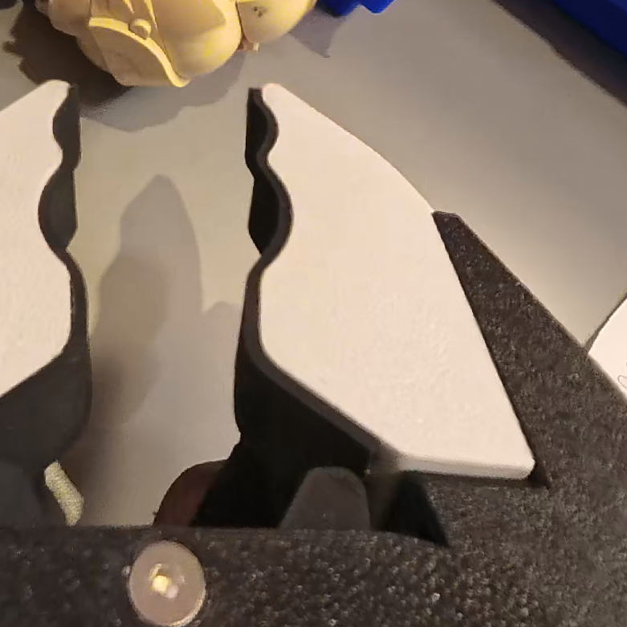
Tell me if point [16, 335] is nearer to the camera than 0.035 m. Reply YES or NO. NO
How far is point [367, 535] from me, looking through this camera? 0.063 m
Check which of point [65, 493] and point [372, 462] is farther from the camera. point [65, 493]
